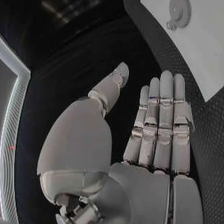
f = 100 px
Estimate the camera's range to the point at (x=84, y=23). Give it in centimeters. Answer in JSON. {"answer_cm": 107.5}
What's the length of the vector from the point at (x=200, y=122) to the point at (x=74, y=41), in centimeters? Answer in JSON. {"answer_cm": 154.1}
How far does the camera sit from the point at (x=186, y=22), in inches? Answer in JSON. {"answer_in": 4.5}
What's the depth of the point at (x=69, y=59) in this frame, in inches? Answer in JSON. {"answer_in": 42.6}
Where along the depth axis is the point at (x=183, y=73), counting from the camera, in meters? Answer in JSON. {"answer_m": 0.197}
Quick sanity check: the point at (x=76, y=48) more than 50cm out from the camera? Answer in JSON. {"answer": true}
